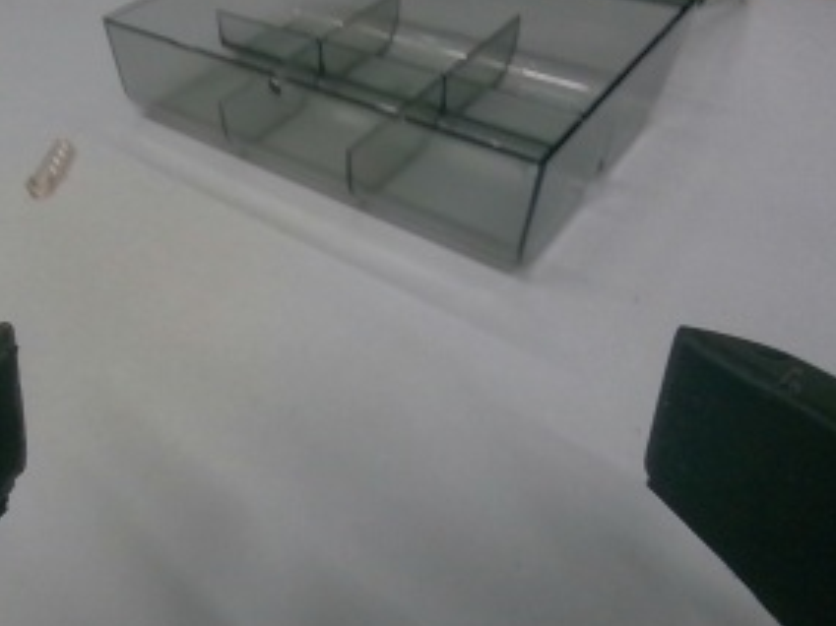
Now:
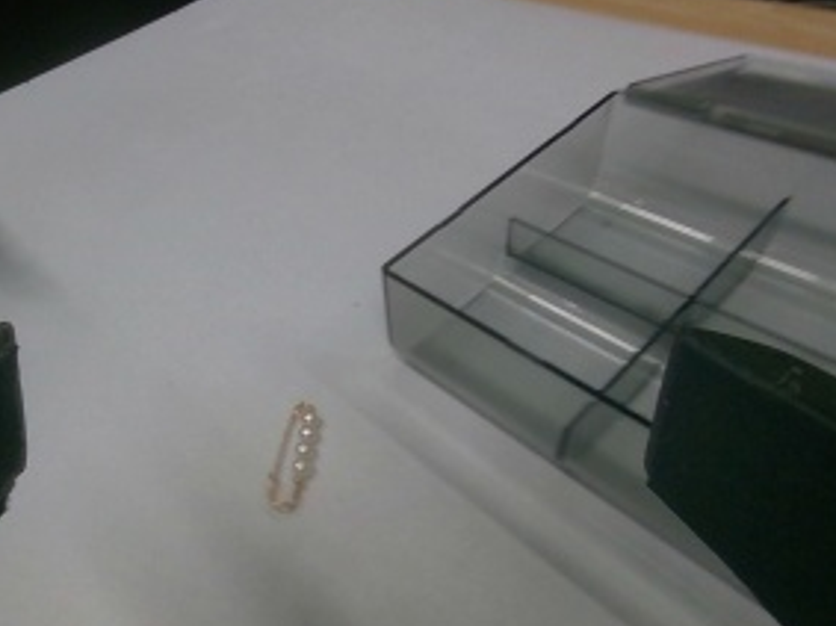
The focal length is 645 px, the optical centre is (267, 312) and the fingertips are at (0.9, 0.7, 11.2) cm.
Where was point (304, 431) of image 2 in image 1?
[59, 154]
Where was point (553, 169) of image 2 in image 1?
out of view
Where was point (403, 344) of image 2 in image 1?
[135, 90]
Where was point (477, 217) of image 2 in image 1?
out of view
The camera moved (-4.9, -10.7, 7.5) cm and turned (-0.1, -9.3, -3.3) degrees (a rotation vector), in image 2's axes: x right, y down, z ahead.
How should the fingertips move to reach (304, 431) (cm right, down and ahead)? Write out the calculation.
In image 1: (59, 154)
Lens distortion: small
Without the rotation = (59, 154) rotated by (0.1, 9.3, 3.3) degrees = (179, 150)
Disparity in y = 150 − 431 = -281 px
Pixels from centre = 150 − 312 = -162 px
Depth = (focal length × move down − pixels from centre × move ahead) / disparity = (645 × (-10.7) − (-162) × 7.5) / (-281) = (-6901.5 − (-1215)) / (-281) = -5686.5 / (-281) = 20.2 cm
Right of the camera = (x − centre x) × depth / focal length = (304 − 267) × 20.2 / 645 = 1.2 cm
Down from the camera = (y − centre y) × depth / focal length = (431 − 312) × 20.2 / 645 = 3.7 cm
From the fingertips = (right, down, depth) − fingertips = (1.2, 3.7, 20.2) − (0.9, 0.7, 11.2) = (0.3, 3.0, 9.0) cm
Between the fingers? no
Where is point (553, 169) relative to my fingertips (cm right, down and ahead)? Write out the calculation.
In image 1: out of view, so can't triangulate
Depth ≈ 22.1 cm
Right of the camera = (x − centre x) × depth / focal length = (553 − 267) × 22.1 / 645 = 9.8 cm
Down from the camera = (y − centre y) × depth / focal length = (169 − 312) × 22.1 / 645 = -4.9 cm
From the fingertips = (right, down, depth) − fingertips = (9.8, -4.9, 22.1) − (0.9, 0.7, 11.2) = (8.9, -5.6, 10.9) cm
Between the fingers? no
